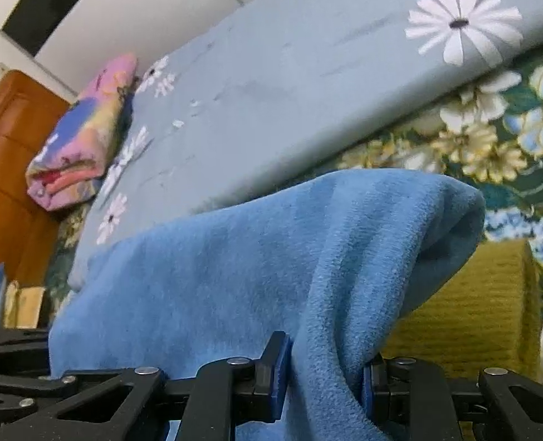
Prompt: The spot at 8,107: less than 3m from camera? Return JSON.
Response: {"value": true}

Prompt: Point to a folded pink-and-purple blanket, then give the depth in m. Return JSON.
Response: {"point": [86, 140], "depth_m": 1.46}

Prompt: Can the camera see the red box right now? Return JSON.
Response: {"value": false}

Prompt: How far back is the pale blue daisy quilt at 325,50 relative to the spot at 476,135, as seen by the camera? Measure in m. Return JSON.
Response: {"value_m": 0.29}

